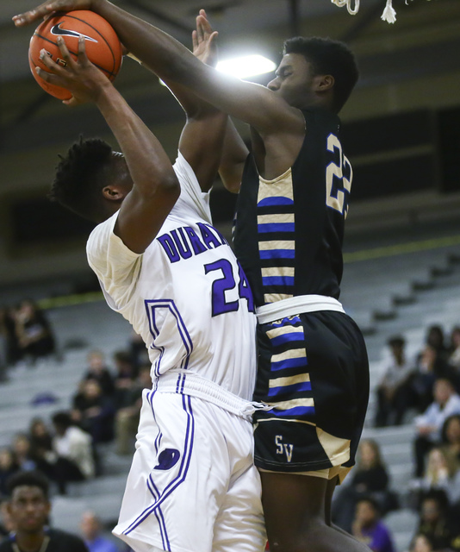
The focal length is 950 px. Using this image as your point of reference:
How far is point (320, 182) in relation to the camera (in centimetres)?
396

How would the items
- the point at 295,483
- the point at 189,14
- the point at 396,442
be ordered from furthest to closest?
the point at 189,14 > the point at 396,442 > the point at 295,483

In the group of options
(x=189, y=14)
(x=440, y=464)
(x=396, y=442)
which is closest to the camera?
(x=440, y=464)

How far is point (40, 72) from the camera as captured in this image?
372 centimetres

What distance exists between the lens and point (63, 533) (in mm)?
6281

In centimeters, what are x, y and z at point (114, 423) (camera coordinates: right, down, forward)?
(-165, 210, 1351)

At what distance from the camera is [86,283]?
785 inches

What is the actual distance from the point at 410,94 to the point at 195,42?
45.6 ft

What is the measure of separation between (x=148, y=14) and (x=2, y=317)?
6.25 m

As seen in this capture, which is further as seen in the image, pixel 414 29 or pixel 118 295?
pixel 414 29

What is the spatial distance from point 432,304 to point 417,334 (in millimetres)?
996

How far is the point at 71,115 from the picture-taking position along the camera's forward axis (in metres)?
17.9

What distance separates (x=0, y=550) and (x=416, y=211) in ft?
42.9

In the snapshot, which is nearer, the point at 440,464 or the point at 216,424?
the point at 216,424

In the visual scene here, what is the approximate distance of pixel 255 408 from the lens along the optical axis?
151 inches

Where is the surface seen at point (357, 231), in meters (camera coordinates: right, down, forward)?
(2.46, -0.86, 18.34)

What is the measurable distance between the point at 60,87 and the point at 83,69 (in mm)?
189

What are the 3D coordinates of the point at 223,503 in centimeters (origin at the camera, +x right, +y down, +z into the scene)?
(-3, 91, 379)

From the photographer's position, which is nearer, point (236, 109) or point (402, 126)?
point (236, 109)

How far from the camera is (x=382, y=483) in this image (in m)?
10.3

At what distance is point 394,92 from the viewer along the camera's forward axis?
1795 cm

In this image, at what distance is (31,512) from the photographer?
6.43 meters

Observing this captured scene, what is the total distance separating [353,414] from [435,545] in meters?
5.49
